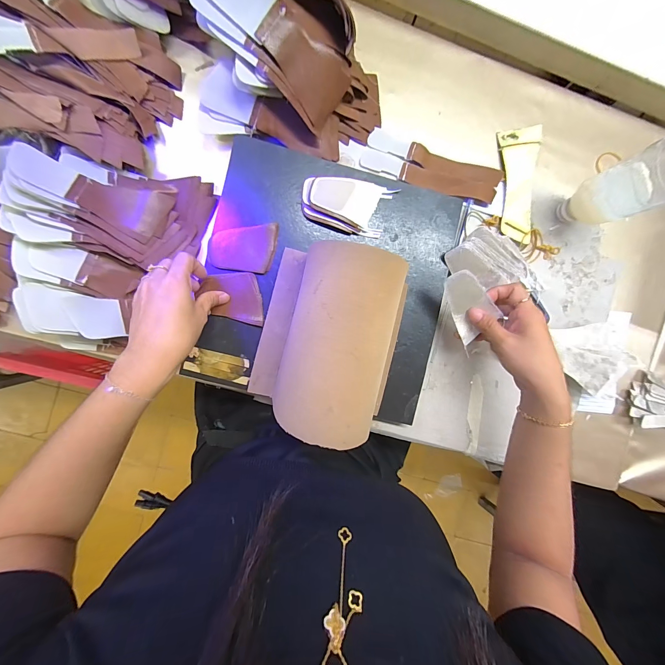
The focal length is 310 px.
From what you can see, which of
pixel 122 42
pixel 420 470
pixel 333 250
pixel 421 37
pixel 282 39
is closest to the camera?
pixel 333 250

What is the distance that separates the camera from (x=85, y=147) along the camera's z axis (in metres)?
0.34

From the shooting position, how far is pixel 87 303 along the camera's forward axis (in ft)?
1.13

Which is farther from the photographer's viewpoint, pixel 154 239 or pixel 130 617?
pixel 154 239

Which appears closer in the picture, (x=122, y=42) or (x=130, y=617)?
(x=130, y=617)

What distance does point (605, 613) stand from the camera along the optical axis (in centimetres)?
69.4

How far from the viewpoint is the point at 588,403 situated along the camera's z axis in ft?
1.45

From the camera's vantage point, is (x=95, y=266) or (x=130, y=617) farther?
(x=95, y=266)

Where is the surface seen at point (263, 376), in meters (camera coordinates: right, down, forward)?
(-0.086, 0.056, 0.382)

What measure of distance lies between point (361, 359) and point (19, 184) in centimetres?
37.2

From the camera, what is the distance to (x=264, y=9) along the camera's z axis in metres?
0.29

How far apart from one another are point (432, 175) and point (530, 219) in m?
0.15

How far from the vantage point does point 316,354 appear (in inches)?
10.76

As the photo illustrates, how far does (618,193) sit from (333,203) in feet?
1.03

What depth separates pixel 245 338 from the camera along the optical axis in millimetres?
385

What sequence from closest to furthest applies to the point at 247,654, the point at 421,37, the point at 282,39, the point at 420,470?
1. the point at 247,654
2. the point at 282,39
3. the point at 421,37
4. the point at 420,470

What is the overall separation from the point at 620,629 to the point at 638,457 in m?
0.53

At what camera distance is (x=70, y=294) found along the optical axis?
0.34m

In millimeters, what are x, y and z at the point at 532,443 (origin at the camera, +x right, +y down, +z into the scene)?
(219, 121, 335)

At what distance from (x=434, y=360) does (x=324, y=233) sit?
0.23 metres

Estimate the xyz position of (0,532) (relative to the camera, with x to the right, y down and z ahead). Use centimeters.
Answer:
(-26.9, 16.2, 24.8)

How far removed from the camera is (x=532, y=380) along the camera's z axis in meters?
0.32

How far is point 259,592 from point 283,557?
0.076 feet
